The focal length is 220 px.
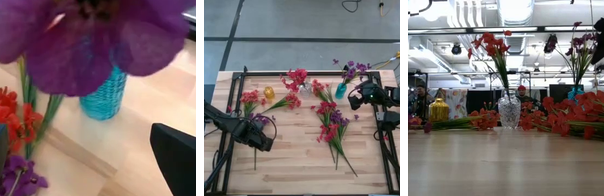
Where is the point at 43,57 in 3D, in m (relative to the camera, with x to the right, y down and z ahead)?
(-0.026, -0.020, 0.103)

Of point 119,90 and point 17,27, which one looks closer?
point 17,27

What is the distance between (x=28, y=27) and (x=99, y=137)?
0.212 m

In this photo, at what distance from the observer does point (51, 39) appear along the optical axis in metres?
0.101

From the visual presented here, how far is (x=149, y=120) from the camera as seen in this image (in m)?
0.292

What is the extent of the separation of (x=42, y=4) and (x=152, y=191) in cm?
23.9

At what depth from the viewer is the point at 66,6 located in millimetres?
96

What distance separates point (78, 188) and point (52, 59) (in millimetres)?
199

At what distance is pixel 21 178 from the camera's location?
24.0cm

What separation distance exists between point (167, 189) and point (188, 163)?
0.196 m

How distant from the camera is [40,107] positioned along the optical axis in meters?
0.297

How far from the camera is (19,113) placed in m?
0.291

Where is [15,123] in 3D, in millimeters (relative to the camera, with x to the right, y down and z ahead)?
(-87, 27, 220)

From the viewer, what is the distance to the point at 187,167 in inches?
3.40

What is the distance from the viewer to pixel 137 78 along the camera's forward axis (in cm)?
31.5

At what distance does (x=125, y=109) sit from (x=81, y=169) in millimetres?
97

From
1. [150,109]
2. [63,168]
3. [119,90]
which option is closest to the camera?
[119,90]

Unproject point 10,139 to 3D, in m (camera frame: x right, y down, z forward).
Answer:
(-0.095, 0.045, 0.226)

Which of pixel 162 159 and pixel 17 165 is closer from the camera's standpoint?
pixel 162 159

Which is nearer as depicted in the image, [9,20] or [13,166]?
[9,20]

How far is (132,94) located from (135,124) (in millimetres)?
42

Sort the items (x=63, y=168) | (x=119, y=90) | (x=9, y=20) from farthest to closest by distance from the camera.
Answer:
1. (x=63, y=168)
2. (x=119, y=90)
3. (x=9, y=20)

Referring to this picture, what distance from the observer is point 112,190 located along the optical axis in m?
0.258
